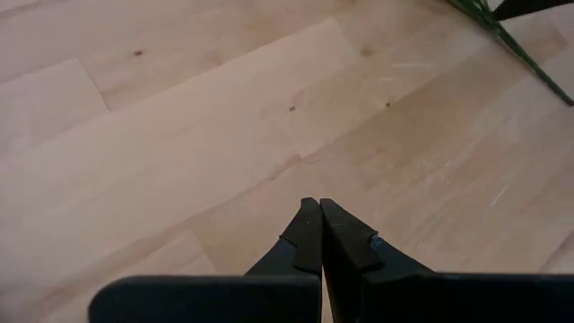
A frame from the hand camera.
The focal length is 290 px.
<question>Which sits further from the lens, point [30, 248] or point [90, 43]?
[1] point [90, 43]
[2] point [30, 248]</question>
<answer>[1] point [90, 43]</answer>
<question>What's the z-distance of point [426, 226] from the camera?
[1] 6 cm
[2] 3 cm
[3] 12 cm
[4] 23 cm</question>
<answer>[4] 23 cm</answer>
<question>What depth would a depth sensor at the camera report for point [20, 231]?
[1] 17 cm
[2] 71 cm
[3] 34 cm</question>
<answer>[1] 17 cm</answer>
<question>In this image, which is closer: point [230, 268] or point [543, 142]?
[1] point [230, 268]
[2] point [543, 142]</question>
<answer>[1] point [230, 268]</answer>
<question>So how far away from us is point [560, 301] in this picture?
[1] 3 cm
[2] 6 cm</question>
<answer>[1] 3 cm</answer>
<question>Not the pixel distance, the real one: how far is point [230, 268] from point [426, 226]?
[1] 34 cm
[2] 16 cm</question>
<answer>[2] 16 cm</answer>
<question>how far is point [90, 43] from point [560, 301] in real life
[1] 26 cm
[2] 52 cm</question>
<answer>[1] 26 cm</answer>
